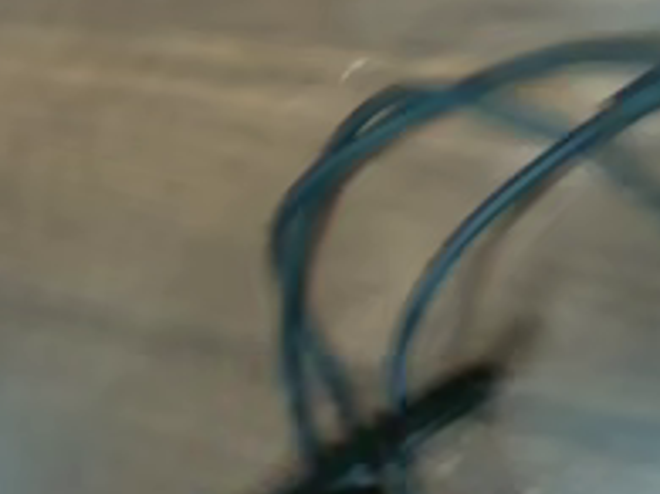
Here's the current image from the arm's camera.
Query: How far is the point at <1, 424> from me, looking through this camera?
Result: Around 33.4 cm
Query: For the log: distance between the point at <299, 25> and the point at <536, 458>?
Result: Around 11.3 cm
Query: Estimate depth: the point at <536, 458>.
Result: Around 24.5 cm
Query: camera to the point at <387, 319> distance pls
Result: Around 25.9 cm
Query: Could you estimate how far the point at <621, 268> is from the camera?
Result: Around 22.8 cm
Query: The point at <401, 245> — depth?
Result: Around 25.4 cm
